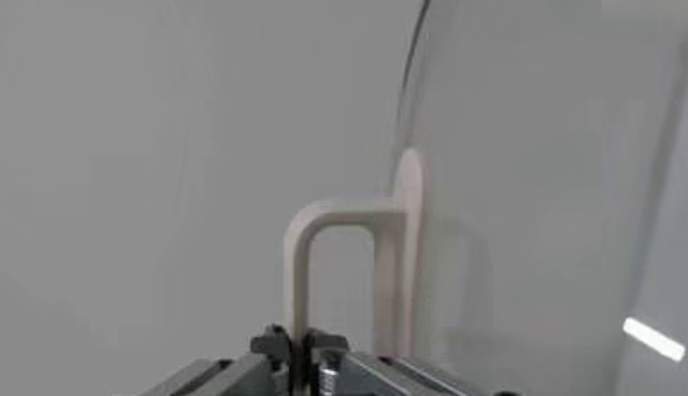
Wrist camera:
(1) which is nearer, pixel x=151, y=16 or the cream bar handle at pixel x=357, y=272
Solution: Pixel x=151, y=16.
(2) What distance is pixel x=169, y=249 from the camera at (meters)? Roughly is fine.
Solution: 0.58 m.
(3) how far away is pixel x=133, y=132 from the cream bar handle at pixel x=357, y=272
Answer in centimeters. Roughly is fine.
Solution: 26 cm.
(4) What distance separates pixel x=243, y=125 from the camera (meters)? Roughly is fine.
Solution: 0.55 m.
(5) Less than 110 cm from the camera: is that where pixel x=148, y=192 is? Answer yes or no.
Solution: Yes.
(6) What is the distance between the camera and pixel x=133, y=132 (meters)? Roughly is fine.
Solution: 0.54 m.
